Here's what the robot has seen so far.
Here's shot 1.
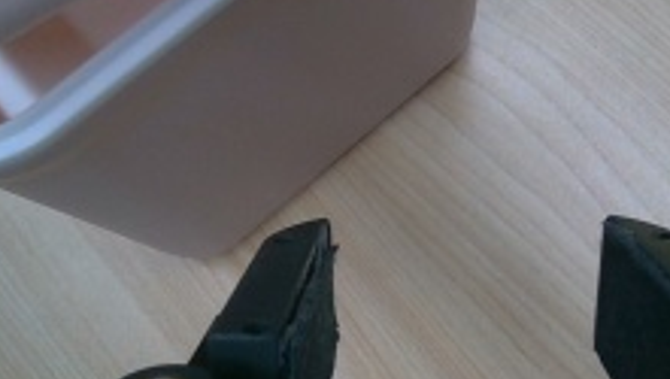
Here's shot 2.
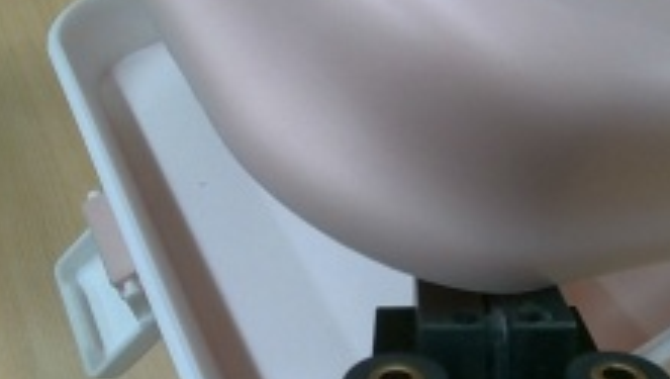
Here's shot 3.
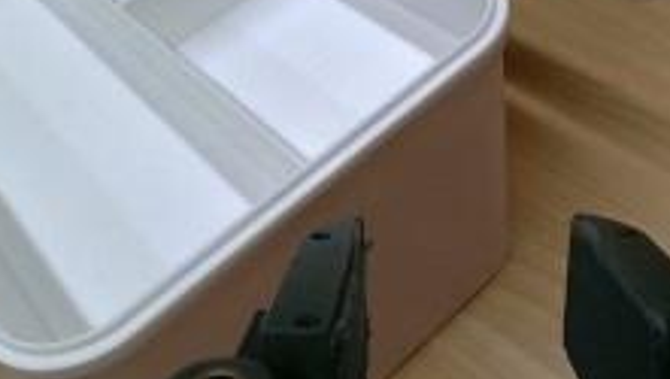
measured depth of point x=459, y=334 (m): 0.259
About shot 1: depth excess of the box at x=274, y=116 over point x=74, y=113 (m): 0.058
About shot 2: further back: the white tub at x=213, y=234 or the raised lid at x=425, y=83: white tub
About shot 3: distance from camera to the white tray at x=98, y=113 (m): 0.229
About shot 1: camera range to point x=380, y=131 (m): 0.254
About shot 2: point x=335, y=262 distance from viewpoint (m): 0.198
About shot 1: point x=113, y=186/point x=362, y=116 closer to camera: point x=113, y=186
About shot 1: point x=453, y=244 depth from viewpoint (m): 0.238
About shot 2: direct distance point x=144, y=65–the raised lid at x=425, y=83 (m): 0.214
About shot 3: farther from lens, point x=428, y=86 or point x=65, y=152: point x=65, y=152
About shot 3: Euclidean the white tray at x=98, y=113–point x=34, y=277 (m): 0.062
